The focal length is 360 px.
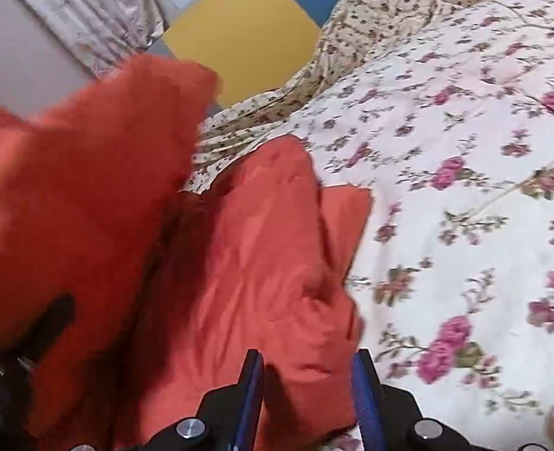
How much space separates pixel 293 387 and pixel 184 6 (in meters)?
1.503

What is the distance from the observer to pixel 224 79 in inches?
41.03

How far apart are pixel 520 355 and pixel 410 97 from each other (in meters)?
0.296

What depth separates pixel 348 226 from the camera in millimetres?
235

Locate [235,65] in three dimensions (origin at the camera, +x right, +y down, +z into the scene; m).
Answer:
(-0.130, -0.488, 1.024)

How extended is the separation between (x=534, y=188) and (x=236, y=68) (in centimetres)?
100.8

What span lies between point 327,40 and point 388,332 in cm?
95.2

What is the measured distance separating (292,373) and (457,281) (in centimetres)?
9.4

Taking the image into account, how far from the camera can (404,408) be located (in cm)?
7.8

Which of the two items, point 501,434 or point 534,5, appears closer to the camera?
point 501,434

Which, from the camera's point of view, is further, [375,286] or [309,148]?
[309,148]

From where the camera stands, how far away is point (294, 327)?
154mm

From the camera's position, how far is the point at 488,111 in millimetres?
243

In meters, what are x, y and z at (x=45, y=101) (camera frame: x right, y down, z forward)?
(-1.029, -0.585, 1.312)

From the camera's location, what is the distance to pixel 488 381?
0.116 metres

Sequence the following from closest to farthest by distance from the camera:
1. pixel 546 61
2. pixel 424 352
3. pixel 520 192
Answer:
pixel 424 352 < pixel 520 192 < pixel 546 61

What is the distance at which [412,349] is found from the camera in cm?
15.5

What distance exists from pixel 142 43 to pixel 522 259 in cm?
133.9

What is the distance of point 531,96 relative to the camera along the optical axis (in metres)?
0.218

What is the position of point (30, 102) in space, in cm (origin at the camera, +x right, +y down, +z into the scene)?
(-111.7, -59.5, 130.5)

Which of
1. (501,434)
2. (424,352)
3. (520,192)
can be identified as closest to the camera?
(501,434)

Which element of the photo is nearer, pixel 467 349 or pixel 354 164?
pixel 467 349

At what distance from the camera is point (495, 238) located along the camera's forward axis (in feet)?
0.545
